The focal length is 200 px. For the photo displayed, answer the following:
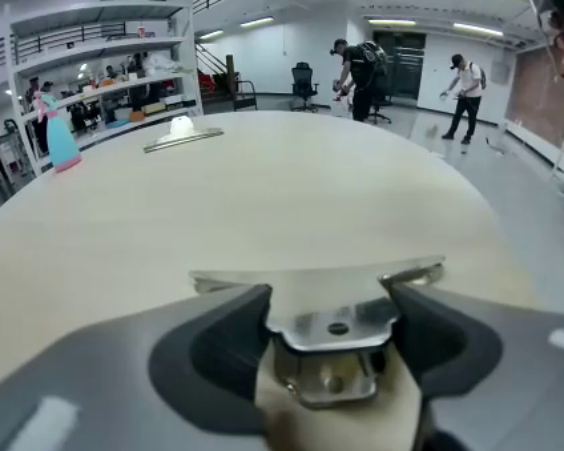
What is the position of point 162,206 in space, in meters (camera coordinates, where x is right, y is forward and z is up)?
(-0.141, 0.230, 0.018)

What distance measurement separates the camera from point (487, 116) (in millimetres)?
3439

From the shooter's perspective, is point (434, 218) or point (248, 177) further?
point (248, 177)

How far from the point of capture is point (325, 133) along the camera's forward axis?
1.312ft

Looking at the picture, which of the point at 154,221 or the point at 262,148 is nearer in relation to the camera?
the point at 154,221

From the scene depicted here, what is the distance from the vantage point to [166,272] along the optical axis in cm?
16.1

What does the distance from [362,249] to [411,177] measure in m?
0.155

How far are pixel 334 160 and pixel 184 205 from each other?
216 millimetres

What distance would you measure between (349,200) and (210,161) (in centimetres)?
23.2

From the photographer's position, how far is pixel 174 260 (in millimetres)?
169

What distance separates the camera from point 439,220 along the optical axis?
16.5cm

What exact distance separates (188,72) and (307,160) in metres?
2.592

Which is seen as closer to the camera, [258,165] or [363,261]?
[363,261]

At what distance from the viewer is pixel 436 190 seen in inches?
7.91

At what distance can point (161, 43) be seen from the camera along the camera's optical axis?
158.8 cm

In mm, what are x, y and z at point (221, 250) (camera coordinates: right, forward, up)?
(-51, 174, -22)

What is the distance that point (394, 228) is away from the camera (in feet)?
0.550
